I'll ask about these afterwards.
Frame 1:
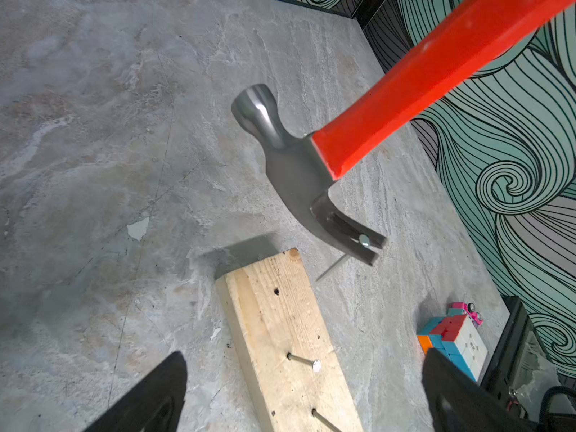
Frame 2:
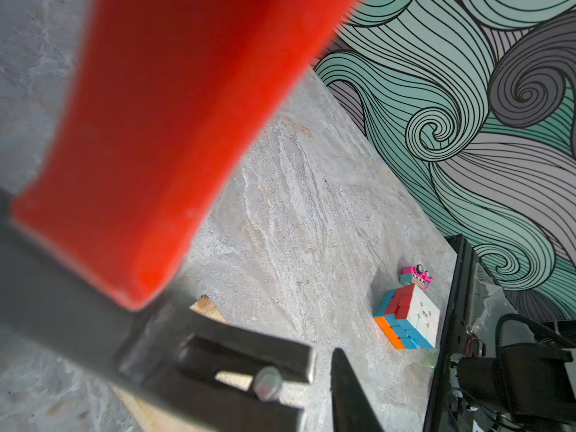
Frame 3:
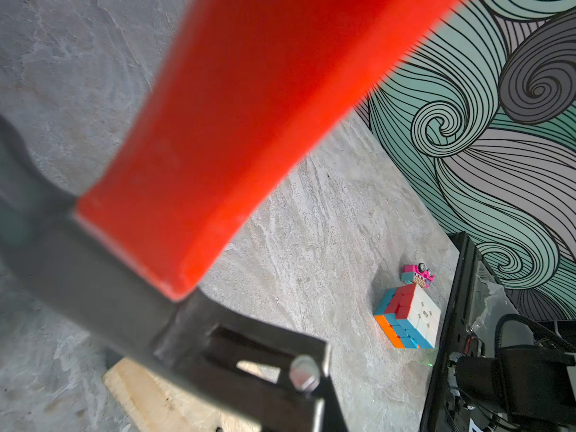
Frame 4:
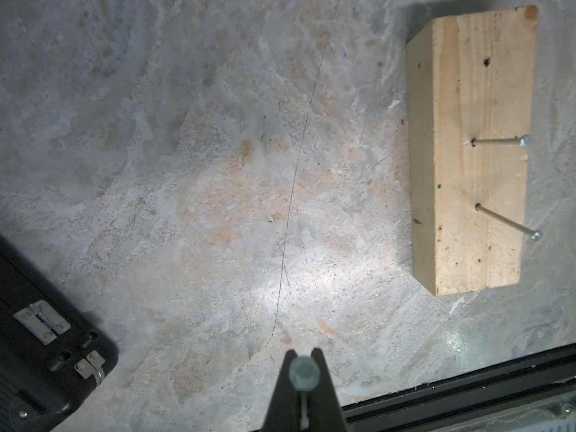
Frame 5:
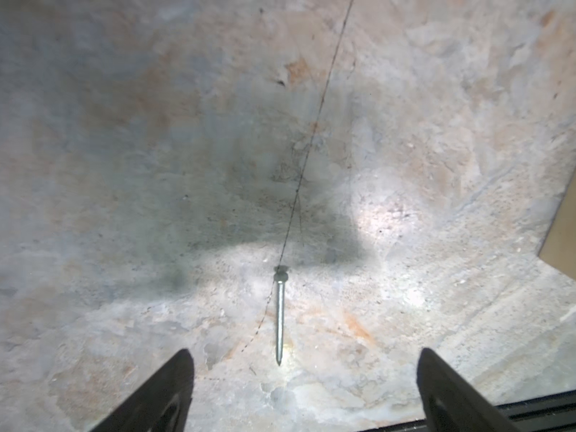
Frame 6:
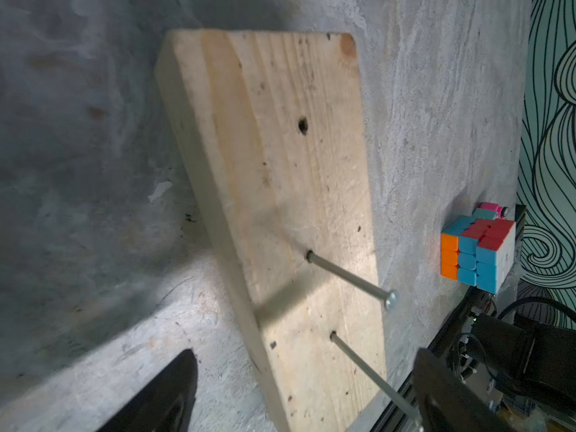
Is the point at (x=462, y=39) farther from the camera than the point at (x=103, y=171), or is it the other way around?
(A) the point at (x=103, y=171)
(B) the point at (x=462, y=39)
(B) the point at (x=462, y=39)
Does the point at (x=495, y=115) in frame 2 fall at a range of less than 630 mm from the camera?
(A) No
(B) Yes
(B) Yes
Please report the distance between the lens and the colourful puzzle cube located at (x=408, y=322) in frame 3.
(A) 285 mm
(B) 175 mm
(A) 285 mm
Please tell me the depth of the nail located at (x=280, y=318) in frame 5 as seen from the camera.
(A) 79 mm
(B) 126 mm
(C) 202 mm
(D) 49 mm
(B) 126 mm
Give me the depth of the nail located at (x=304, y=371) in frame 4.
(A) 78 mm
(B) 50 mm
(A) 78 mm
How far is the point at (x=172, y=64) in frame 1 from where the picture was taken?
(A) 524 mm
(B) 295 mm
(B) 295 mm
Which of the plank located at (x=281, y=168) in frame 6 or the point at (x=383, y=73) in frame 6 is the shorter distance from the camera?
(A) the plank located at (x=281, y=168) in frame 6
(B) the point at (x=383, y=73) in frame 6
(A) the plank located at (x=281, y=168) in frame 6
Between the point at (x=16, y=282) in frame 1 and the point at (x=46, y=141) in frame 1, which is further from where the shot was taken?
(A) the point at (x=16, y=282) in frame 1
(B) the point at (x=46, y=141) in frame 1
(B) the point at (x=46, y=141) in frame 1
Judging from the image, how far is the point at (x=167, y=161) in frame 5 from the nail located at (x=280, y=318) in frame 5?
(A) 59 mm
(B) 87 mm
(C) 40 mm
(B) 87 mm
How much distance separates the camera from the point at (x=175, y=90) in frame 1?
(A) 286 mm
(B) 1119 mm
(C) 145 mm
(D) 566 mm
(A) 286 mm
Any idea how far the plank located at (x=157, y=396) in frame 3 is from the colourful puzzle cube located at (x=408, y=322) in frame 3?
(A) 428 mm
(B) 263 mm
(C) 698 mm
(B) 263 mm
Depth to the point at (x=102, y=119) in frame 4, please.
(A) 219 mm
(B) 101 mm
(A) 219 mm
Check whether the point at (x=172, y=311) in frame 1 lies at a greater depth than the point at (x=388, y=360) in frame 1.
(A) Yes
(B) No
(B) No
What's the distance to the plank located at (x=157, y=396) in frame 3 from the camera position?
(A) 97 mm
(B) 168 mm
(B) 168 mm
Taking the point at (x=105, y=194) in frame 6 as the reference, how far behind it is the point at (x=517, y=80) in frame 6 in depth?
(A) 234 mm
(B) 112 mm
(A) 234 mm
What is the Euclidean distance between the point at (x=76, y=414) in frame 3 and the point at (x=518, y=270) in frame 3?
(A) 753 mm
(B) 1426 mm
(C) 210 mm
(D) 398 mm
(A) 753 mm
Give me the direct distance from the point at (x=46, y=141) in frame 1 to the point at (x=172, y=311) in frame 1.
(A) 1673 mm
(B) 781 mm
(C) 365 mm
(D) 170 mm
(D) 170 mm
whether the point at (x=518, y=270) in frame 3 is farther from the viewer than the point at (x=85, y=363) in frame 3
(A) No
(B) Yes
(B) Yes
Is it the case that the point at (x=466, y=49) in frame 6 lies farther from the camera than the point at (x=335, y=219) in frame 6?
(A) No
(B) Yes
(B) Yes
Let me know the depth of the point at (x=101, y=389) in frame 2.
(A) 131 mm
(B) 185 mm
(B) 185 mm
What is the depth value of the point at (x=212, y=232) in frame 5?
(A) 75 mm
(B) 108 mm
(B) 108 mm
